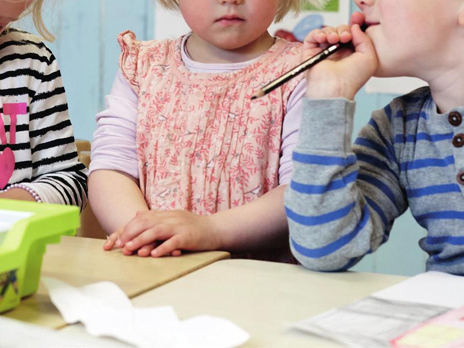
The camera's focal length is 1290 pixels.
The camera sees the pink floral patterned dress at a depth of 1.62m.
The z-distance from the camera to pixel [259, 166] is 1.59m.
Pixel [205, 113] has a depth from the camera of 1.62m.
